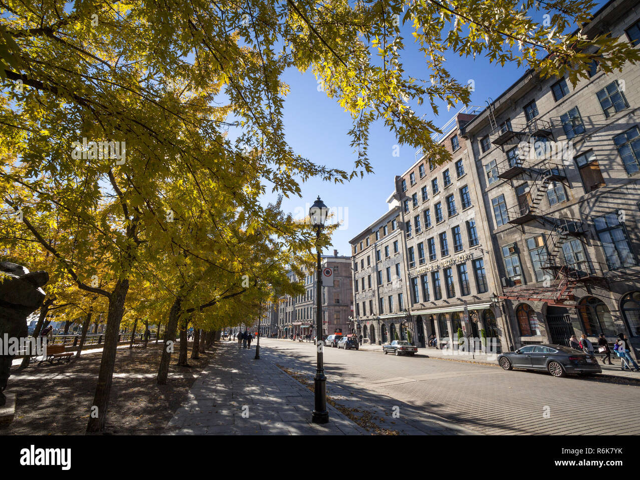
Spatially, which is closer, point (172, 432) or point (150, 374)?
point (172, 432)

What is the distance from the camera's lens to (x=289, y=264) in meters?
10.1

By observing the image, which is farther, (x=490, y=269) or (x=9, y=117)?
(x=490, y=269)

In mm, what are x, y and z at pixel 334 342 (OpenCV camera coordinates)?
(2020, 14623, 40480)

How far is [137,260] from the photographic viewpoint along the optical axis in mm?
4580

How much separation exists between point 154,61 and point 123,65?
127 cm

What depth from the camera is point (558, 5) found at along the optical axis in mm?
3085

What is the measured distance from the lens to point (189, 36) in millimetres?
3741

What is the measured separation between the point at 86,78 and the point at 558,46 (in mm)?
5534

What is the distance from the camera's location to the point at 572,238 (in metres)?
17.7

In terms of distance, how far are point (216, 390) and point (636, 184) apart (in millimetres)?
22513

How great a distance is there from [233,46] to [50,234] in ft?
18.2

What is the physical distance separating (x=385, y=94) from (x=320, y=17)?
1402 millimetres

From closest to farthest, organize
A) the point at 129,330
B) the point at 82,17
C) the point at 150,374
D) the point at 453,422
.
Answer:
1. the point at 82,17
2. the point at 453,422
3. the point at 150,374
4. the point at 129,330

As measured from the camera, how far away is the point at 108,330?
6431 millimetres

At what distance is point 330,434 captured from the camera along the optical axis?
18.5ft

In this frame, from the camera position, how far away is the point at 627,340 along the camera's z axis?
14849 mm

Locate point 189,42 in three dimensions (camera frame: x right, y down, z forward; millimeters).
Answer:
(-1787, -2706, 3909)

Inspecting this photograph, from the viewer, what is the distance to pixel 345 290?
205 feet

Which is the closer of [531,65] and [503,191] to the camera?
[531,65]

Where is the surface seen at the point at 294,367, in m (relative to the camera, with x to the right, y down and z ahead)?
(-1.54, 7.83, 17.41)

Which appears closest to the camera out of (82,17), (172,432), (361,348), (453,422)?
(82,17)

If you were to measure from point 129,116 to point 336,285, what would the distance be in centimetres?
6023
